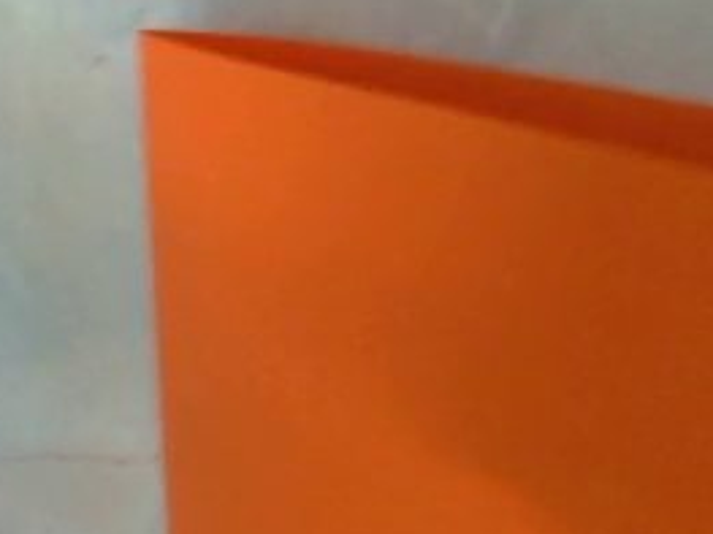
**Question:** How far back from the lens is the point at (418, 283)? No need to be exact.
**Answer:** Close to 11 cm.

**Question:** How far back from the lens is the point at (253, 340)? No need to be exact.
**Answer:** Close to 13 cm.

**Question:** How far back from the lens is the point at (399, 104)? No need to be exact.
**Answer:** Close to 11 cm.

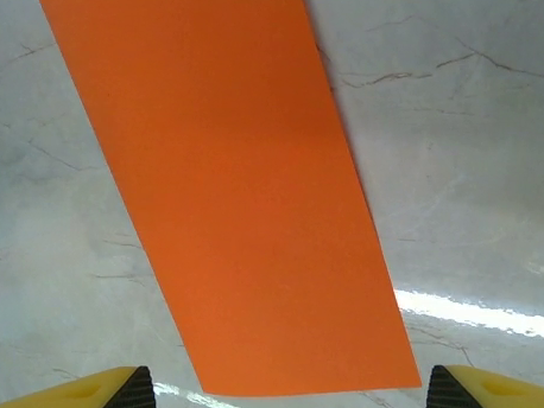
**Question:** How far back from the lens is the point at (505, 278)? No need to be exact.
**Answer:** Close to 13 cm.

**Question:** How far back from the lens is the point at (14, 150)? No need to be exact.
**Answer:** Close to 22 cm.

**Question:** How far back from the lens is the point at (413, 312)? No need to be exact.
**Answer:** Close to 15 cm.

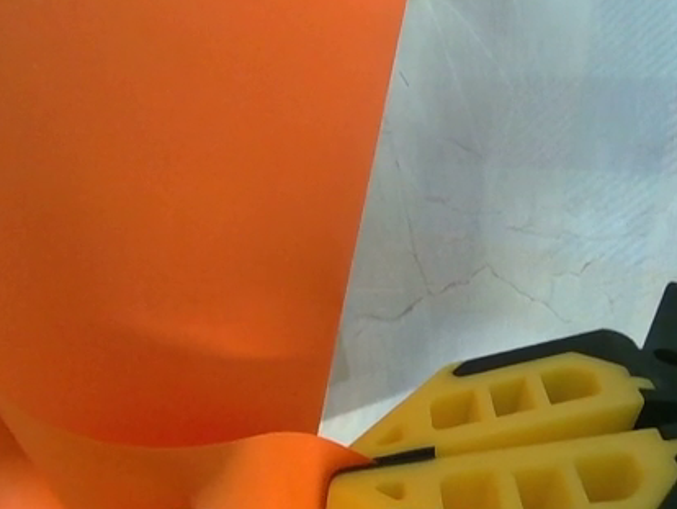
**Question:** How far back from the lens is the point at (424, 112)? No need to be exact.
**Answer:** Close to 17 cm.

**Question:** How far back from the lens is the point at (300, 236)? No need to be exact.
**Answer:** Close to 14 cm.

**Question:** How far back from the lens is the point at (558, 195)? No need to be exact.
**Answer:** Close to 25 cm.

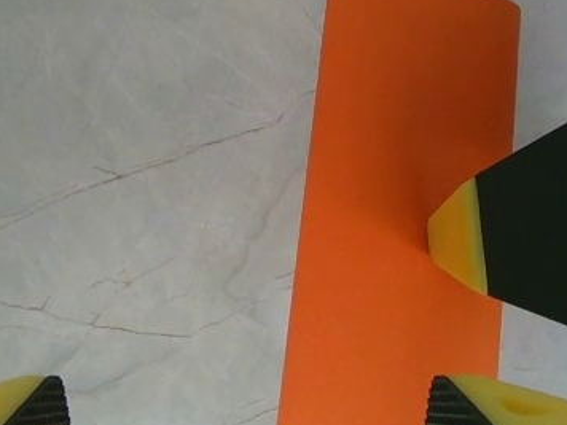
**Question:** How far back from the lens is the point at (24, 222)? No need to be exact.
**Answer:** Close to 15 cm.

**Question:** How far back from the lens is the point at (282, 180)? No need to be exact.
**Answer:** Close to 21 cm.

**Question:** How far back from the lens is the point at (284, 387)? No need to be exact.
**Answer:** Close to 21 cm.

